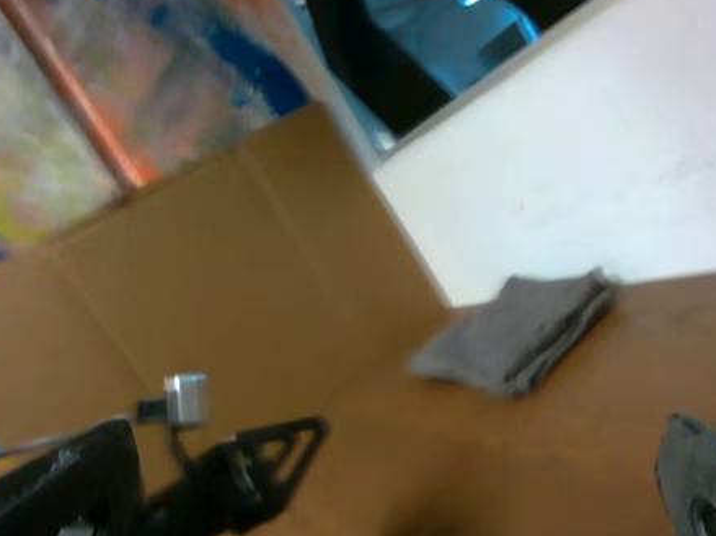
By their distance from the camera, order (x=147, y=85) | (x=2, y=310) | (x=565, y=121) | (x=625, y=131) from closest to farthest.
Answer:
(x=625, y=131), (x=565, y=121), (x=2, y=310), (x=147, y=85)

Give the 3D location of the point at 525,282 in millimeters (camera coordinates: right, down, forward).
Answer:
(279, 24, 861)

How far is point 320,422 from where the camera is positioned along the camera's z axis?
1.458 feet

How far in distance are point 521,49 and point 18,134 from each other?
0.886 meters

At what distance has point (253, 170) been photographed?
1060 mm

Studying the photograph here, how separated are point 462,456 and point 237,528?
0.294 metres

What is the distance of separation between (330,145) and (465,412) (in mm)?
658

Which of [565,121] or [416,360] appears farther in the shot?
[416,360]

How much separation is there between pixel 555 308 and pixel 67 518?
0.716 meters

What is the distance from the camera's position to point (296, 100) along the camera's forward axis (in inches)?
46.24

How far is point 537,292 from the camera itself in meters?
0.807

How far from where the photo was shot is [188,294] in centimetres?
98.6

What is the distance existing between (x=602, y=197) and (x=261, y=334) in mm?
649

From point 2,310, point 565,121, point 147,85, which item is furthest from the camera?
point 147,85

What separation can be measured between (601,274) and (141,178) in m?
0.850

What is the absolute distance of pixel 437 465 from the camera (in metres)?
0.622

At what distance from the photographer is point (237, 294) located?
3.341ft

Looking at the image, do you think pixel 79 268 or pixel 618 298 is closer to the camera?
pixel 618 298

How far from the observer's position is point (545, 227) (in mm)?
818

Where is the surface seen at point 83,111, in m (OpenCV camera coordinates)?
(-0.515, -0.296, 1.028)

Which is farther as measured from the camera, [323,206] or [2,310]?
[323,206]

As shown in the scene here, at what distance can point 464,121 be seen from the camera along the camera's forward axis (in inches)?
32.62

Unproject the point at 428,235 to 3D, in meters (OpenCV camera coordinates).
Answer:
(0.147, -0.068, 1.091)
